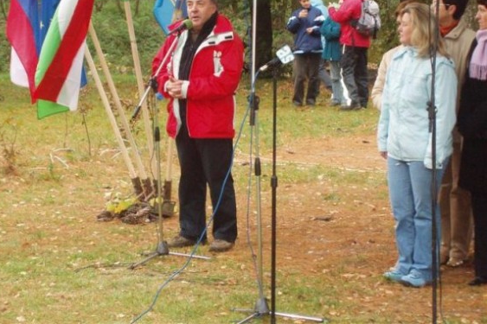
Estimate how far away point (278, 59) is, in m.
8.44
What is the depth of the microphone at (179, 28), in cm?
1063.4
